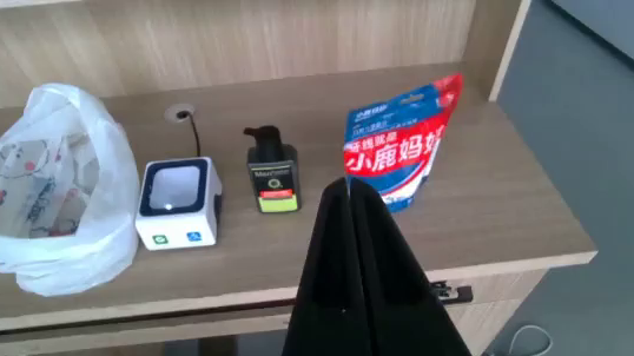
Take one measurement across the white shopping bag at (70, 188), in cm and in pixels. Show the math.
Real size ~ 24.4 cm
Edge pixels: (2, 272), (121, 128)
Size in the image = sqrt((121 - 2)**2 + (272 - 128)**2) = 187 px
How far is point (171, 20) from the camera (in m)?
0.679
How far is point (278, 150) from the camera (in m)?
0.477
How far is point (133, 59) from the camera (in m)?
0.724
